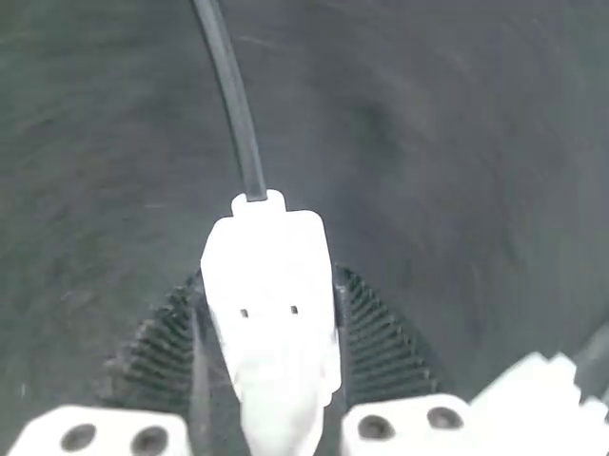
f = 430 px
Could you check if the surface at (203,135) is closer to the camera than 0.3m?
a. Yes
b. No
a
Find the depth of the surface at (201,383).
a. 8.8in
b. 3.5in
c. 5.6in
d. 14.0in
b
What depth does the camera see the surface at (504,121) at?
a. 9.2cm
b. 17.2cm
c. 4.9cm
b
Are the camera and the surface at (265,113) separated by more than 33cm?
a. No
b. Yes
a
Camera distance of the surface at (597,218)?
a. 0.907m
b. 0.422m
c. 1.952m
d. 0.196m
d
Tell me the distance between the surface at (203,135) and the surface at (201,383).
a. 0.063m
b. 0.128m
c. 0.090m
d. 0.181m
c
